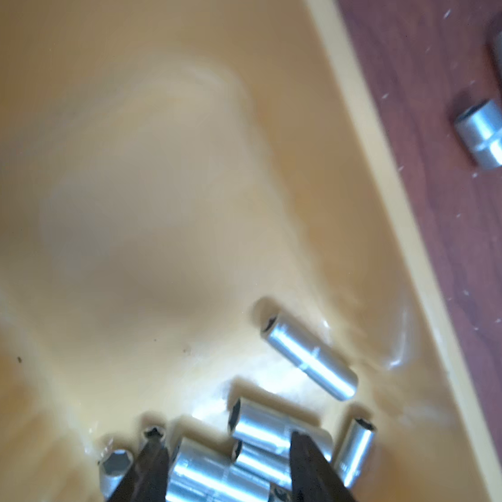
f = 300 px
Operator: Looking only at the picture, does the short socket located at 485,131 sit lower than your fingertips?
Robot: no
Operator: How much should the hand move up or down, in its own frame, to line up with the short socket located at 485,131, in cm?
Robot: up by 8.0
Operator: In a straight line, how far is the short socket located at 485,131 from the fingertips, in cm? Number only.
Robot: 14.8
